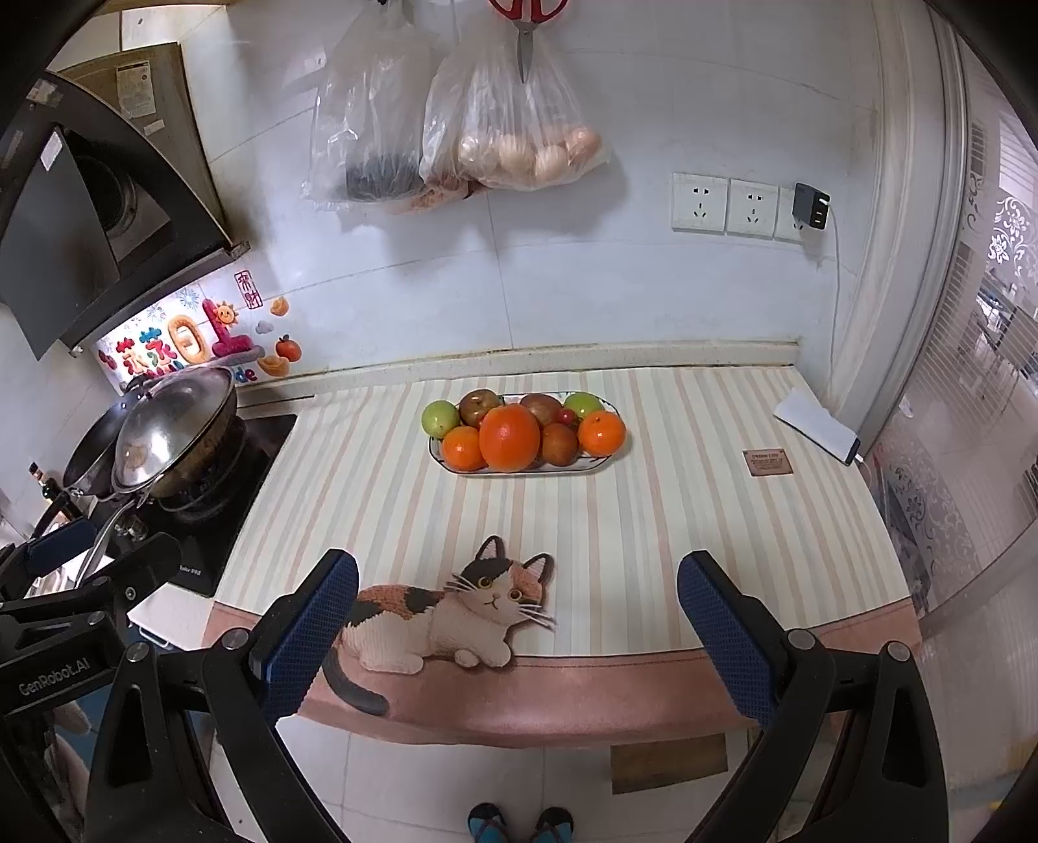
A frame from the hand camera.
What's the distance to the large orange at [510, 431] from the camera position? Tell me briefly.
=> 490 millimeters, roughly.
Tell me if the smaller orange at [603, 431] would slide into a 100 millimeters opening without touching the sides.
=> Yes
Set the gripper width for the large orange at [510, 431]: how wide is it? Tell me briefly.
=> Something like 77 millimeters.
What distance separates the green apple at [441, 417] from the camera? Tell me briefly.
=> Estimated at 551 millimeters.
